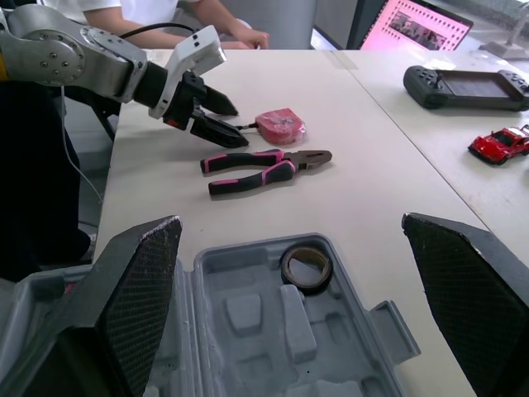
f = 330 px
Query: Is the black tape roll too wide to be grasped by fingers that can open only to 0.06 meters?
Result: no
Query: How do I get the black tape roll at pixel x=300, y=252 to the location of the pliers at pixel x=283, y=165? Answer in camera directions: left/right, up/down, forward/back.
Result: left: 0.010 meters, up: 0.085 meters and forward: 0.079 meters
